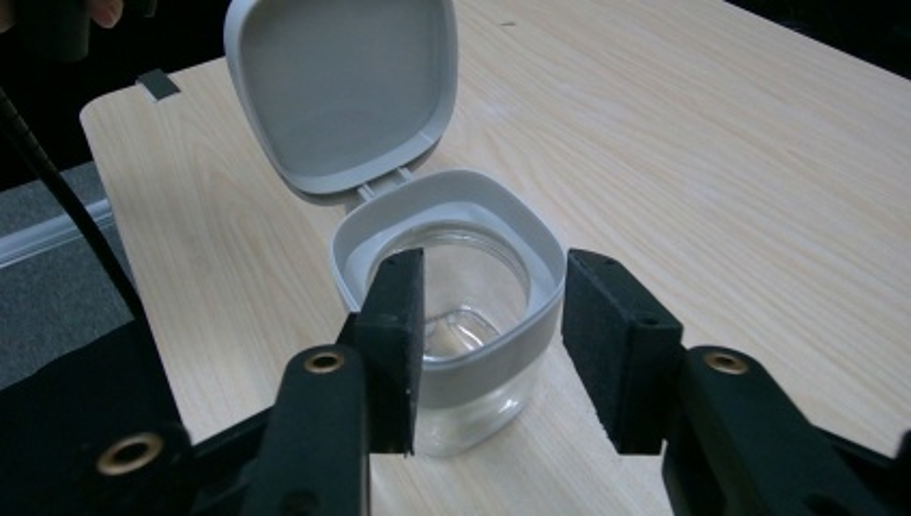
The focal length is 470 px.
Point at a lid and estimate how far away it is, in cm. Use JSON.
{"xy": [342, 63], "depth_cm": 15.4}
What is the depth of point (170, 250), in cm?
29.6
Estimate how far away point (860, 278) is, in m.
0.28
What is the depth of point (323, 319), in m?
0.26
